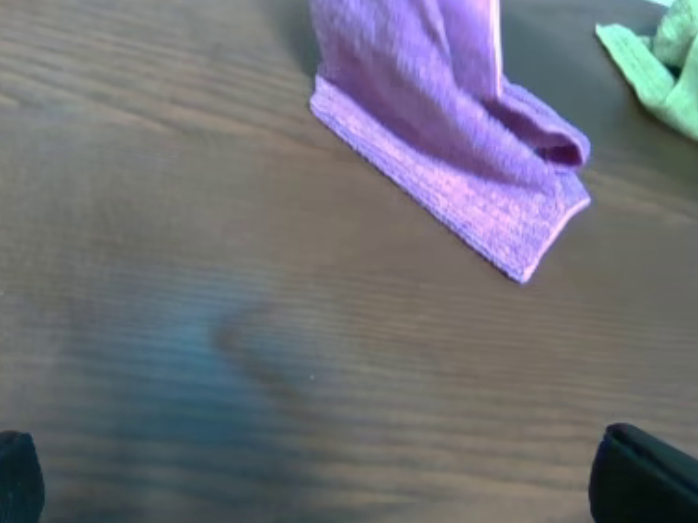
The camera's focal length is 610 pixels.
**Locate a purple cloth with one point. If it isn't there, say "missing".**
(440, 95)

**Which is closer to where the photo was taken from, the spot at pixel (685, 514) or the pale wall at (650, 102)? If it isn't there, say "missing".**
missing

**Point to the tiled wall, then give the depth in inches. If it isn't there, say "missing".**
missing

